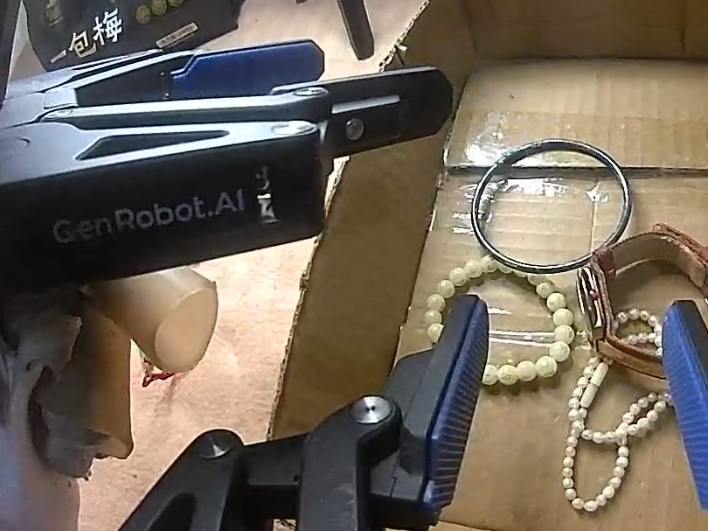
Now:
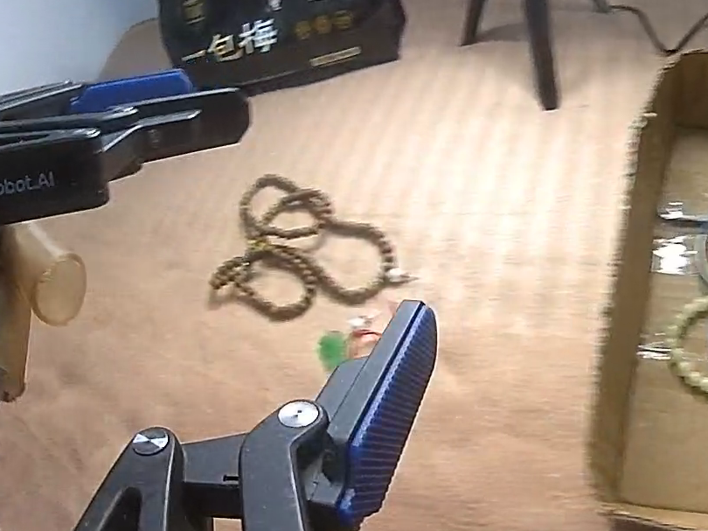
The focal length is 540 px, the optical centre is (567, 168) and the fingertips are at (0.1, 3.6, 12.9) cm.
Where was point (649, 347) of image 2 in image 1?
[411, 326]
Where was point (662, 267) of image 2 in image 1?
[437, 226]
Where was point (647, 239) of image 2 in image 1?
[417, 193]
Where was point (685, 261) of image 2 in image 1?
[462, 216]
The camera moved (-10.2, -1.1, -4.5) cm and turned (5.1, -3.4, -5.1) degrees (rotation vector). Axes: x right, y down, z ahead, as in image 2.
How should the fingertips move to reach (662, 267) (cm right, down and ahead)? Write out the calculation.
Match in image 1: (437, 226)
Lens distortion: small
With the camera's turn undone = (437, 226) rotated by (-5.1, 3.4, 5.1) degrees = (462, 264)
Shift in x = 462 − 662 = -200 px
Pixels from centre = 462 − 567 = -105 px
Depth = (focal length × move right − pixels from centre × move ahead) ÷ shift = (540 × (-10.2) − (-105) × (-4.5)) ÷ (-200) = (-5508 − 472.5) ÷ (-200) = -5980.5 ÷ (-200) = 29.9 cm
Right of the camera ≈ 5.4 cm
Down from the camera ≈ 5.6 cm
From the fingertips = (right, down, depth) − fingertips = (5.4, 5.6, 29.9) − (0.1, 3.6, 12.9) = (5.3, 2.0, 17.0) cm
Between the fingers? no
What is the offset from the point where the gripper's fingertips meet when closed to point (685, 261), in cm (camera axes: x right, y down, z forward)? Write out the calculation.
Match in image 1: (462, 216)
Lens distortion: small
With the camera's turn undone = (462, 216) rotated by (-5.1, 3.4, 5.1) degrees = (488, 256)
Shift in x = 488 − 685 = -197 px
Pixels from centre = 488 − 567 = -79 px
Depth = (focal length × move right − pixels from centre × move ahead) ÷ shift = (540 × (-10.2) − (-79) × (-4.5)) ÷ (-197) = (-5508 − 355.5) ÷ (-197) = -5863.5 ÷ (-197) = 29.8 cm
Right of the camera ≈ 6.7 cm
Down from the camera ≈ 5.3 cm
From the fingertips = (right, down, depth) − fingertips = (6.7, 5.3, 29.8) − (0.1, 3.6, 12.9) = (6.6, 1.7, 16.9) cm
Between the fingers? no
